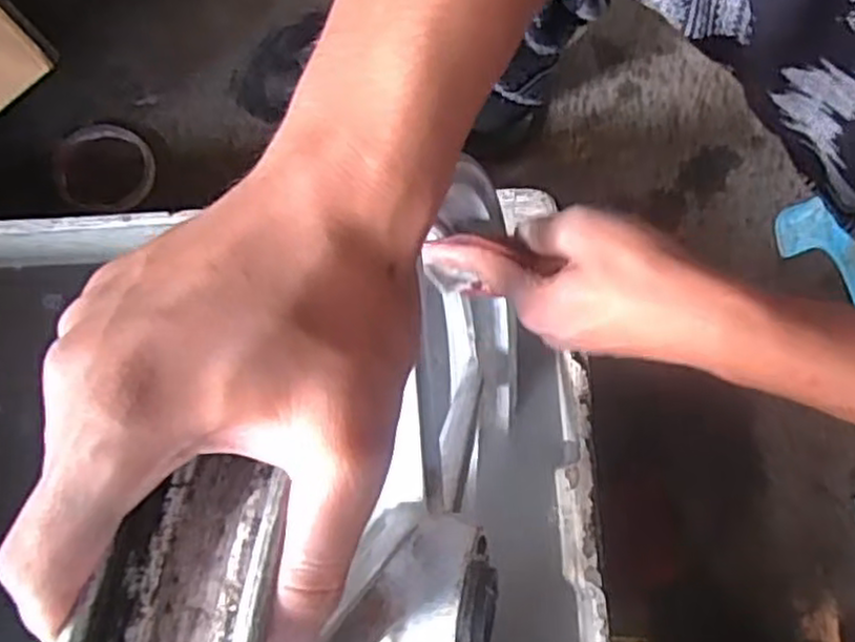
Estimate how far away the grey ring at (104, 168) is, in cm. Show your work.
Endpoints: (52, 168), (156, 168)
Real span: about 9.4 cm
Apparent span = 156 - 52 = 104 px
Focal length: about 760 px
Depth = focal length * real span / apparent span = 760 * 9.4 / 104 = 68.7 cm
